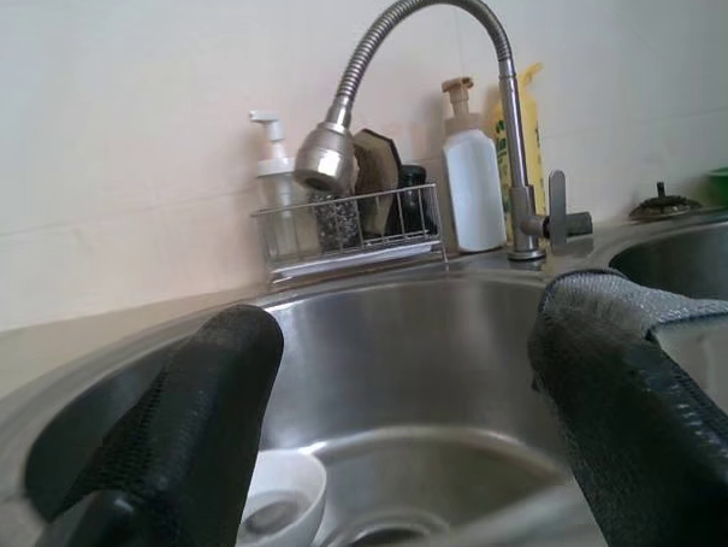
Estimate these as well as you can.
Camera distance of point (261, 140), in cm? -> 55.2 cm.
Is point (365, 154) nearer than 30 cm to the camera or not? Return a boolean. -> False
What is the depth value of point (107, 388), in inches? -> 14.2 in or so.
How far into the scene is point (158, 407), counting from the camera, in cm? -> It's roughly 6.4 cm from the lens.
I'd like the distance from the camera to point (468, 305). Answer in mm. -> About 482 mm from the camera.
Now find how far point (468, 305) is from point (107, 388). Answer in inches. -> roughly 12.6 in
